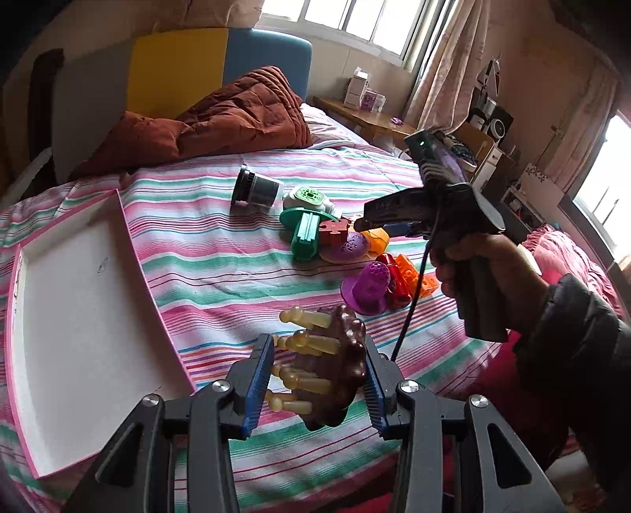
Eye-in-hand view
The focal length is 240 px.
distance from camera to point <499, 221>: 17.7 cm
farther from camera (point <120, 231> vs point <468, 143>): point <468, 143>
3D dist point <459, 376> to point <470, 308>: 9.8 cm
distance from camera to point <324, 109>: 105.6 cm
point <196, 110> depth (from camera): 49.5 cm
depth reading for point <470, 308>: 17.9 cm
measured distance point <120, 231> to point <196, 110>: 48.8 cm
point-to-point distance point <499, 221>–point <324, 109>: 120.6 cm
